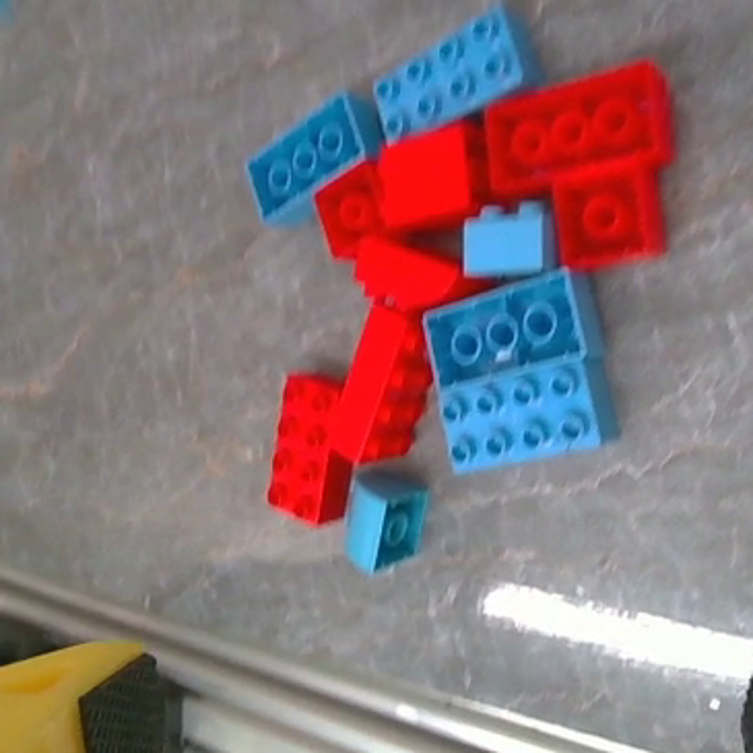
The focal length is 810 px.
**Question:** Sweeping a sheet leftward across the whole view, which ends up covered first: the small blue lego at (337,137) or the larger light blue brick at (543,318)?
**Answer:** the larger light blue brick

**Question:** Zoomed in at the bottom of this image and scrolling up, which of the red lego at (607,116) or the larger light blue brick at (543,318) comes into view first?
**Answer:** the larger light blue brick

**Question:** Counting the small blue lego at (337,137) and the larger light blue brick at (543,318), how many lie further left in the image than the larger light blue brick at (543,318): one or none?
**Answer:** one

